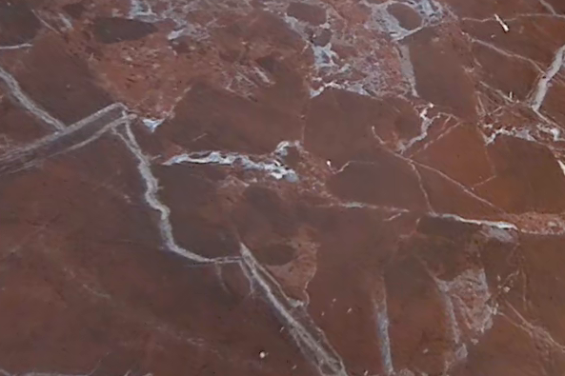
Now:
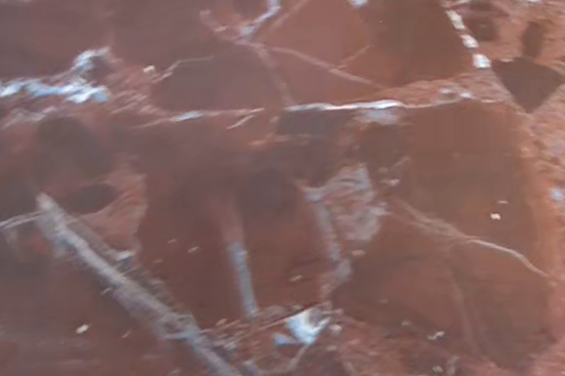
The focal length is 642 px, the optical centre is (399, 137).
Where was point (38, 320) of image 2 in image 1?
[231, 341]
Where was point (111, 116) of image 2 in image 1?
[298, 194]
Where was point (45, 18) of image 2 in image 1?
[257, 111]
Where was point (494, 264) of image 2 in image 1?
out of view
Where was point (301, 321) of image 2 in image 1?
out of view
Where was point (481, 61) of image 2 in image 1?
out of view
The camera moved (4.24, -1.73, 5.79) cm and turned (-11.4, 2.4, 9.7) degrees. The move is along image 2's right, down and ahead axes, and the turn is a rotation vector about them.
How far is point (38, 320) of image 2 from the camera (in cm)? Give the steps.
Match in image 1: (231, 341)
Lens distortion: small, but non-square pixels can throw off triangulation
Depth ≈ 18.9 cm
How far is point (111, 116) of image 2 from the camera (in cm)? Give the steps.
Match in image 1: (298, 194)
Lens distortion: small
Without the rotation = (298, 194) rotated by (11.4, -2.4, -9.7) degrees = (271, 85)
Disparity in x = 271 − 111 = 160 px
Pixels from centre = 271 − 399 = -128 px
Depth = (focal length × move right − pixels from centre × move ahead) / disparity = (642 × 4.24 − (-128) × 5.79) / 160 = (2722.08 − (-741.12)) / 160 = 3463.2 / 160 = 21.6 cm
